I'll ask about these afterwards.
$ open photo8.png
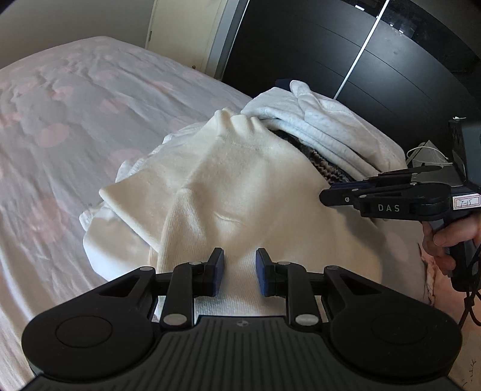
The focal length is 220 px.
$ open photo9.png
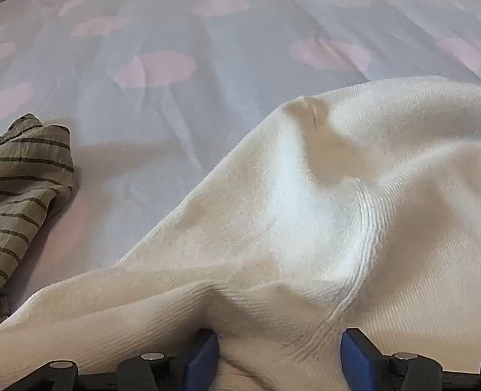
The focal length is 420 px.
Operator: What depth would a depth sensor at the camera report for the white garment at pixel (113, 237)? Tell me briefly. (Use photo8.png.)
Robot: I'd say 15.2 centimeters.
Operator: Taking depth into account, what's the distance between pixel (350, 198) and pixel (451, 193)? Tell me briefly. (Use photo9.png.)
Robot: That's roughly 6.6 centimeters.
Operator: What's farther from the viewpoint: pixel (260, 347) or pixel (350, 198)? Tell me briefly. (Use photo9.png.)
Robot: Pixel (350, 198), by depth.
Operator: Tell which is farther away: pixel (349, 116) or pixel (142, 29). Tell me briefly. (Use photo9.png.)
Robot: Probably pixel (142, 29).
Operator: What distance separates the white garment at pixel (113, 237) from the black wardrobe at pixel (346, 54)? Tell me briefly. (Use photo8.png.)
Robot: Somewhere around 144.8 centimeters.
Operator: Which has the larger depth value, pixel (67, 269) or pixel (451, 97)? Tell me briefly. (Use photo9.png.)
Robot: The farther one is pixel (451, 97).
